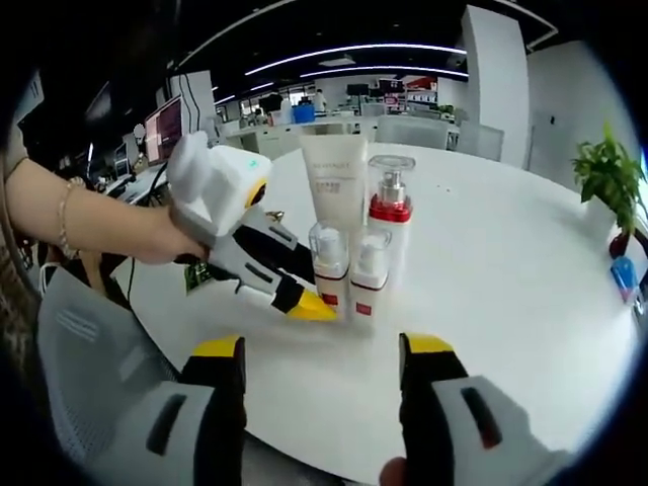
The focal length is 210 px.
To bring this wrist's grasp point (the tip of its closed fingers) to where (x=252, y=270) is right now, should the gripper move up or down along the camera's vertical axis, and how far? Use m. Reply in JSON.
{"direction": "up", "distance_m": 0.031}

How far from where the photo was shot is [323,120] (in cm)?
252.7

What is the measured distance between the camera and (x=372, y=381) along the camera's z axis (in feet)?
0.555

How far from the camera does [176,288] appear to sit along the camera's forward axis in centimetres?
30.0

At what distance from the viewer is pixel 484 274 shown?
0.811 feet

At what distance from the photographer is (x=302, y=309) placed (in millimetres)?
180

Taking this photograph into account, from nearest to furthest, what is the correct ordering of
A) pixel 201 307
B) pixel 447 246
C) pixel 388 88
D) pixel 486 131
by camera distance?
1. pixel 201 307
2. pixel 447 246
3. pixel 486 131
4. pixel 388 88

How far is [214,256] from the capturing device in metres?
0.153

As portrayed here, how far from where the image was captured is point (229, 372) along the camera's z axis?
2.74 inches

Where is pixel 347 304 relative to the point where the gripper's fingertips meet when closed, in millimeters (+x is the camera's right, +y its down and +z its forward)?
(13, 3, 67)

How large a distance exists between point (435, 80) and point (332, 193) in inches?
247.47

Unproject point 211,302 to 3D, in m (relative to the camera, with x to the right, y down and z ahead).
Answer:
(-0.161, 0.087, 0.271)

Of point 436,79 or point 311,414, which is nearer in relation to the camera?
point 311,414

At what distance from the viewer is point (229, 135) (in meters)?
3.053

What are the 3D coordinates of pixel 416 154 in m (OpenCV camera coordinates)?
(0.400, -0.371, 0.781)

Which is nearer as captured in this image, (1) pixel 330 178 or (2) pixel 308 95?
(1) pixel 330 178

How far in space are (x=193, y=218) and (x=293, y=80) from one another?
6.416 metres

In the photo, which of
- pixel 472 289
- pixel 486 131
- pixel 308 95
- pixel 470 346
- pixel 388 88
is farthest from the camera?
pixel 308 95

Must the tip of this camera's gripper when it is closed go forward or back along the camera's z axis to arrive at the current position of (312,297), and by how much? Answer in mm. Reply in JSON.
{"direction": "forward", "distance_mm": 63}

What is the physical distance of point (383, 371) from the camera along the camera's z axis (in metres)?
0.176

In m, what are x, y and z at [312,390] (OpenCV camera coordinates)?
(-0.009, 0.142, 0.168)

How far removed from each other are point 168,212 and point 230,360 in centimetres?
14.3

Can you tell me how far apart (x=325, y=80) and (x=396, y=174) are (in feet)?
20.936

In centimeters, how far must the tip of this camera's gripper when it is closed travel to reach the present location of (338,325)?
10.8

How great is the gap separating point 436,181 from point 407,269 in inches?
15.27

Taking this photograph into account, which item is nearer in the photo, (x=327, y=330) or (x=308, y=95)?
(x=327, y=330)

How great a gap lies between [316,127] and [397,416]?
3077mm
